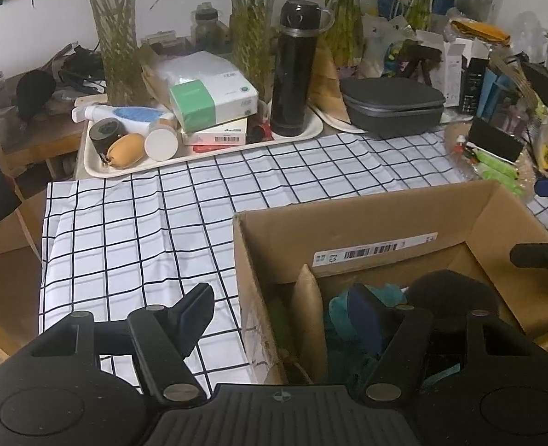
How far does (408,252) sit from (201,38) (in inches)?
34.81

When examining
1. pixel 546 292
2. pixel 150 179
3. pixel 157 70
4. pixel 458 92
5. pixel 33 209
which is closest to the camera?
pixel 546 292

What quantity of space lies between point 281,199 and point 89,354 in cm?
43.6

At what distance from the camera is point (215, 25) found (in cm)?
87.0

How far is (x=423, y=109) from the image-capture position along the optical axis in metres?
0.588

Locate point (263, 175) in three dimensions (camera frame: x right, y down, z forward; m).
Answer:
(-0.017, -0.074, 0.530)

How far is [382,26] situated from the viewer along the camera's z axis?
2.456 feet

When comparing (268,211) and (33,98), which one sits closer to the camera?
(268,211)

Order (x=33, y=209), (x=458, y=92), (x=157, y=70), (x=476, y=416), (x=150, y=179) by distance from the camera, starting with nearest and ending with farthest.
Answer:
(x=476, y=416) → (x=150, y=179) → (x=157, y=70) → (x=458, y=92) → (x=33, y=209)

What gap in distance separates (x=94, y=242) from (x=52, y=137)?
1.700ft

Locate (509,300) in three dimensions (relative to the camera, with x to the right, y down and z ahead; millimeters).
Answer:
(236, 80, 278)

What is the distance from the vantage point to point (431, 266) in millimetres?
344

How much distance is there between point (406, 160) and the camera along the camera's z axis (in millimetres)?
584

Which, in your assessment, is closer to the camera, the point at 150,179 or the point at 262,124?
the point at 150,179

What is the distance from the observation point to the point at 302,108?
0.584m

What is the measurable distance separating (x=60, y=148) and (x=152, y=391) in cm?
90.2

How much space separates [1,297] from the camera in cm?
80.8

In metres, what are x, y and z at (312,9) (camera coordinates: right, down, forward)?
(0.058, -0.330, 0.452)

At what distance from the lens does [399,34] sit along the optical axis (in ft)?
2.338

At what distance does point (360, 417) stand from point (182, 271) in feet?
1.202

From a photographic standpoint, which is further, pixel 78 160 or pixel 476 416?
pixel 78 160

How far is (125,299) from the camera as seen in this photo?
361 mm

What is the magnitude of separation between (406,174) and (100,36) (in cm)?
60.6
